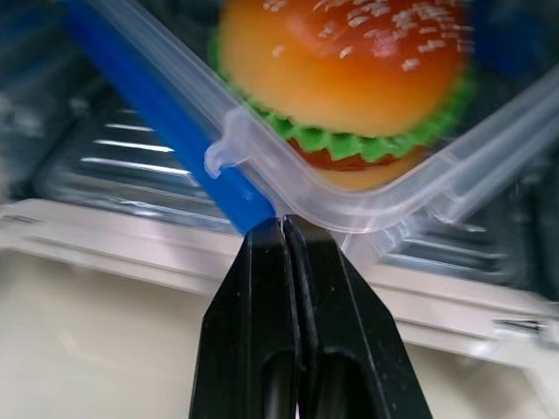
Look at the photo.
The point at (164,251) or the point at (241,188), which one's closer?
Of the point at (241,188) and the point at (164,251), the lower depth value goes to the point at (241,188).
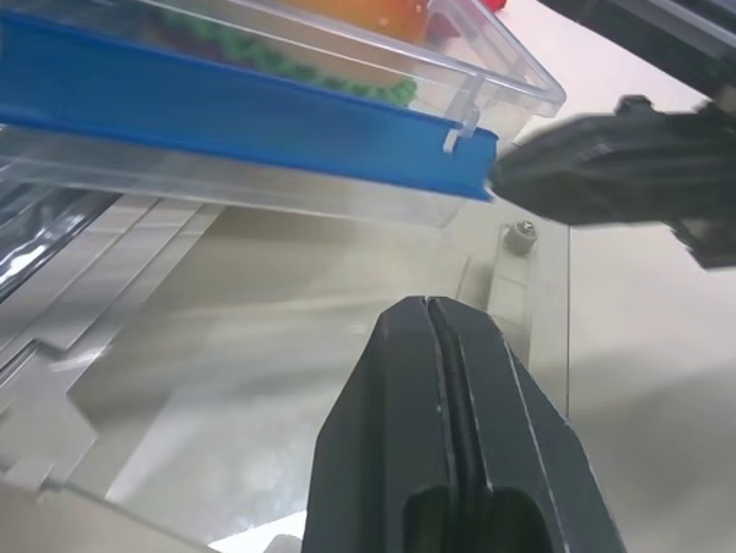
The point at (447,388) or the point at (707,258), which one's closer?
Of the point at (707,258) and the point at (447,388), the lower depth value goes to the point at (447,388).
